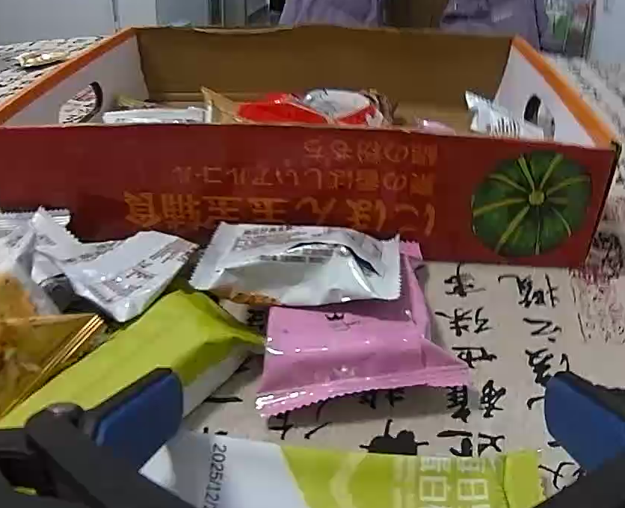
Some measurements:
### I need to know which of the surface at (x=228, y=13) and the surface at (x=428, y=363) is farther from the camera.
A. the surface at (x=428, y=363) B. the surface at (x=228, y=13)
B. the surface at (x=228, y=13)

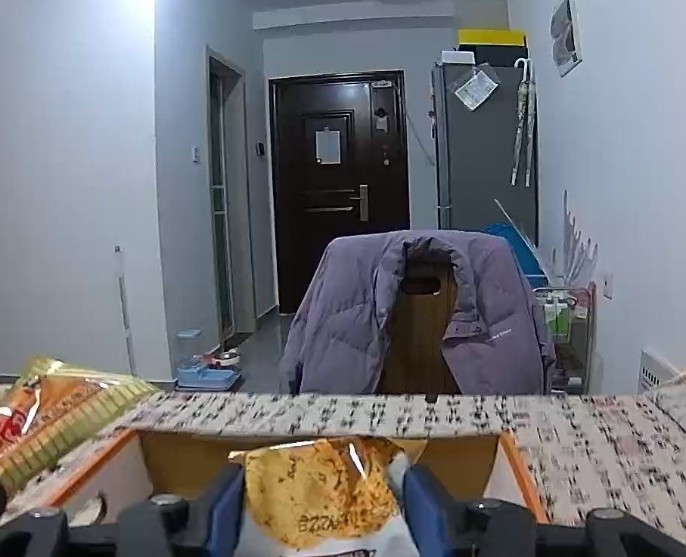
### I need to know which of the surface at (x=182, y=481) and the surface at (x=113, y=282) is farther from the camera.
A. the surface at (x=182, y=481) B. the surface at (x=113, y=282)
B. the surface at (x=113, y=282)

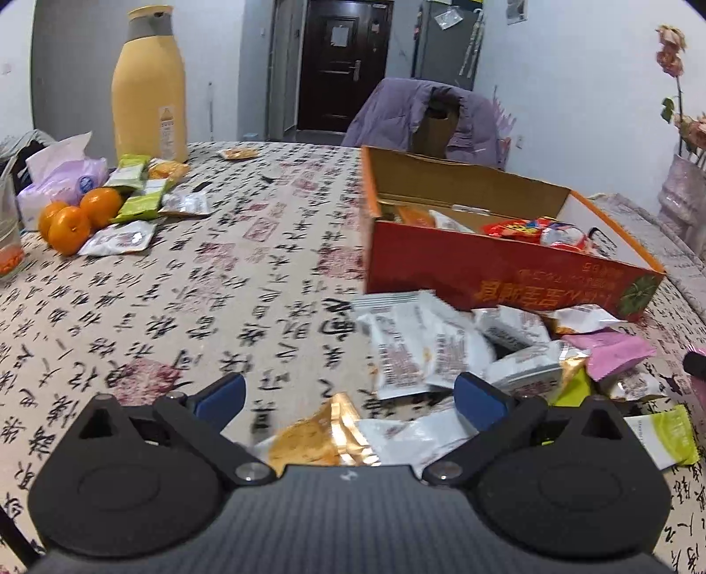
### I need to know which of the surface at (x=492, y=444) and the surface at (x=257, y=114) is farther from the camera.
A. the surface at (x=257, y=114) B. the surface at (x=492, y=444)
A. the surface at (x=257, y=114)

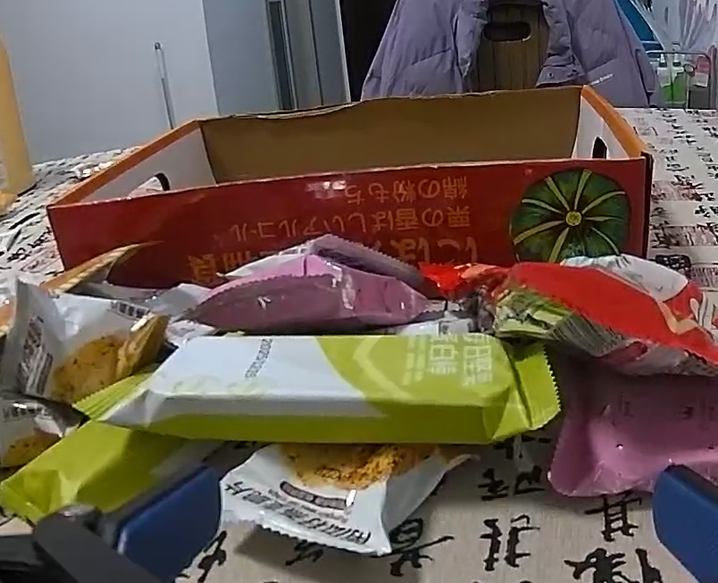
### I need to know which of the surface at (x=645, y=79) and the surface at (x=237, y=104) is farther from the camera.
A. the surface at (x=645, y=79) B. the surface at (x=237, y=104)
B. the surface at (x=237, y=104)

